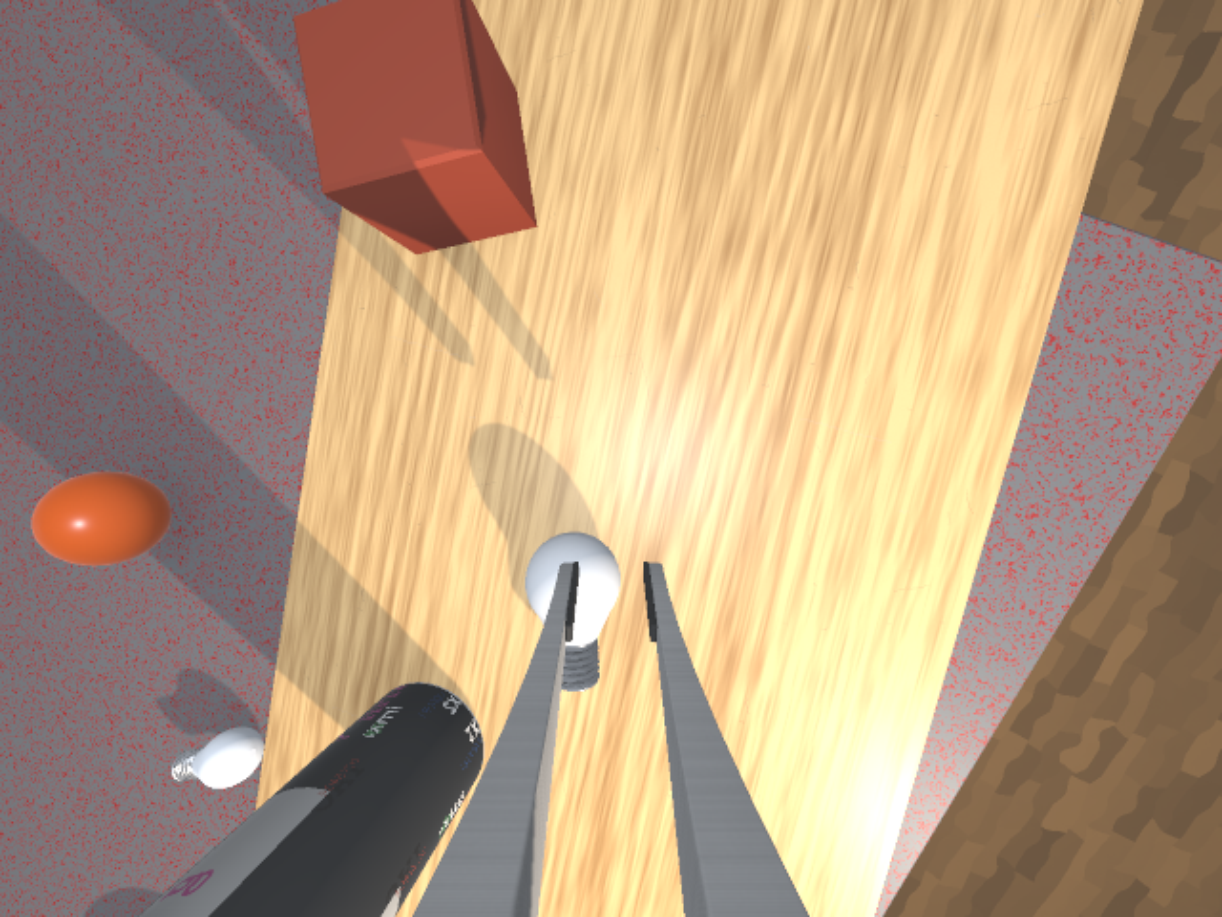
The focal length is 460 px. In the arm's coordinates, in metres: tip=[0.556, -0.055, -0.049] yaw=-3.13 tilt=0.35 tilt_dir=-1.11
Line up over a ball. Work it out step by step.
Ball: at (102, 518)
Spot straight below the gripper: (628, 535)
Error right in the image ~ -0.205 m
Error up in the image ~ 0.006 m
Image right, in the arm's axes = (cos(yaw), sin(yaw)) = (cos(-3.13), sin(-3.13)) = (-1.000, -0.012)
Image up, in the arm's axes = (-sin(yaw), cos(yaw)) = (0.012, -1.000)
Move = error right * image right + error up * image up = -0.205 * (-1.000, -0.012) + 0.006 * (0.012, -1.000) = (0.205, -0.004) m
Goal = tip + move = (0.556, -0.055) + (0.205, -0.004) = (0.761, -0.059) m
Length of the move = sqrt(0.205**2 + (-0.004)**2) = 0.205 m
Already lined up (within 0.02 m)? 0.205 >= 0.02, so no
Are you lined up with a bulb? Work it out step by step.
Bulb: at (590, 598)
Spot straight below the gripper: (628, 535)
Error right in the image ~ -0.008 m
Error up in the image ~ -0.014 m
Image right, in the arm's axes = (cos(yaw), sin(yaw)) = (cos(-3.13), sin(-3.13)) = (-1.000, -0.012)
Image up, in the arm's axes = (-sin(yaw), cos(yaw)) = (0.012, -1.000)
Move = error right * image right + error up * image up = -0.008 * (-1.000, -0.012) + (-0.014) * (0.012, -1.000) = (0.008, 0.014) m
Goal = tip + move = (0.556, -0.055) + (0.008, 0.014) = (0.564, -0.041) m
Length of the move = sqrt(0.008**2 + 0.014**2) = 0.016 m
Lined up (within 0.02 m)? 0.016 < 0.02, so yes
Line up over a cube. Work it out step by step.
Cube: at (415, 121)
Spot straight below the gripper: (628, 535)
Error right in the image ~ -0.055 m
Error up in the image ~ 0.129 m
Image right, in the arm's axes = (cos(yaw), sin(yaw)) = (cos(-3.13), sin(-3.13)) = (-1.000, -0.012)
Image up, in the arm's axes = (-sin(yaw), cos(yaw)) = (0.012, -1.000)
Move = error right * image right + error up * image up = -0.055 * (-1.000, -0.012) + 0.129 * (0.012, -1.000) = (0.057, -0.128) m
Goal = tip + move = (0.556, -0.055) + (0.057, -0.128) = (0.613, -0.183) m
Length of the move = sqrt(0.057**2 + (-0.128)**2) = 0.140 m
Already lined up (within 0.02 m)? 0.140 >= 0.02, so no
